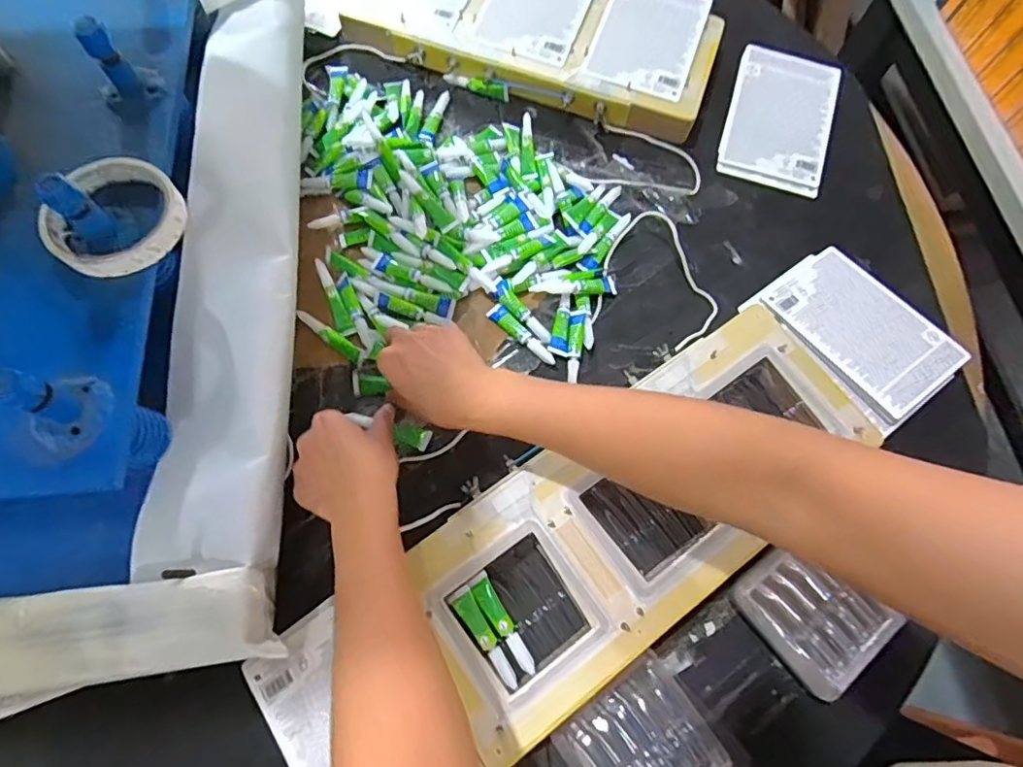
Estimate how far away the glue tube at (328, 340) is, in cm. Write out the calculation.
Endpoints: (296, 312), (363, 361)
Real size ≈ 7.9 cm
Size in pixels = sqrt((363 - 296)^2 + (361 - 312)^2) = 83 px
Focal length ≈ 540 px
Depth = focal length * real size / size in pixels = 540 * 7.9 / 83 = 51.4 cm
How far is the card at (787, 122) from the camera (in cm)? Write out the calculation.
Endpoints: (797, 56), (764, 186)
Real size ≈ 15.6 cm
Size in pixels = sqrt((797 - 764)^2 + (186 - 56)^2) = 134 px
Depth = focal length * real size / size in pixels = 540 * 15.6 / 134 = 62.9 cm
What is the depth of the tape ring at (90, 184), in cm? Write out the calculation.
Endpoints: (37, 217), (187, 217)
Real size ≈ 10.7 cm
Size in pixels = 187 - 37 = 150 px
Depth = focal length * real size / size in pixels = 540 * 10.7 / 150 = 38.5 cm
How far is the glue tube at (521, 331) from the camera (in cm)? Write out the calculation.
Endpoints: (491, 308), (555, 364)
Real size ≈ 8.4 cm
Size in pixels = sqrt((555 - 491)^2 + (364 - 308)^2) = 85 px
Depth = focal length * real size / size in pixels = 540 * 8.4 / 85 = 53.4 cm
